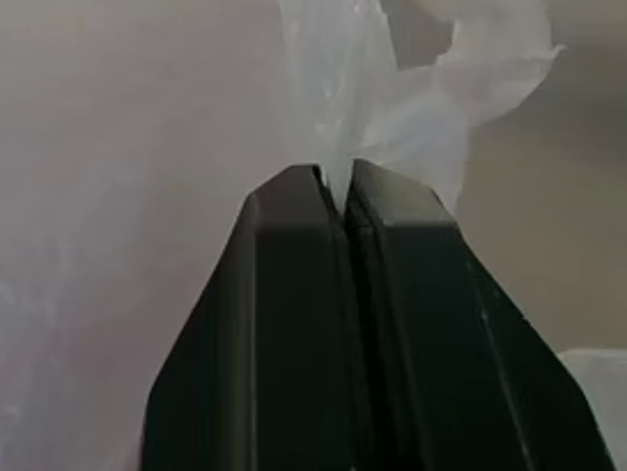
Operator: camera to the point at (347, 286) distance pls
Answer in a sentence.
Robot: The point at (347, 286) sits 7.2 cm from the camera.
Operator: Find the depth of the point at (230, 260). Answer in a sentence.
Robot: Judging by eye, the point at (230, 260) is 7.6 cm from the camera.
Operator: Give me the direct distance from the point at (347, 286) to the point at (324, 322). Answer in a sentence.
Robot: From the point at (347, 286) to the point at (324, 322) it is 0.5 cm.
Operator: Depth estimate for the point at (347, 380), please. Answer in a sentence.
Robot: The distance between the lens and the point at (347, 380) is 6.5 cm.
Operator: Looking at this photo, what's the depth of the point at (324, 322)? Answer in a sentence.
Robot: Along the camera's viewing axis, the point at (324, 322) is 6.8 cm out.
